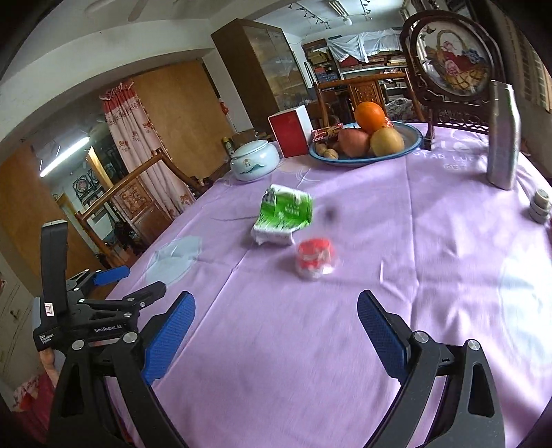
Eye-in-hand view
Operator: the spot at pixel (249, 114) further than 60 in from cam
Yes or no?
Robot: Yes
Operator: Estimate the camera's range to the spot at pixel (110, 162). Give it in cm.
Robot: Roughly 290.5 cm
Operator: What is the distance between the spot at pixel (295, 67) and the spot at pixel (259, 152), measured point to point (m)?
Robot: Roughly 3.575 m
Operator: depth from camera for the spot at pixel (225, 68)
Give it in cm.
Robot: Roughly 205.3 cm
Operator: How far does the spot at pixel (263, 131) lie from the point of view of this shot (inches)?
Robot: Roughly 97.5 in
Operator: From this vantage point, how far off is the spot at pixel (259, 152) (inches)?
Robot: Roughly 21.5 in
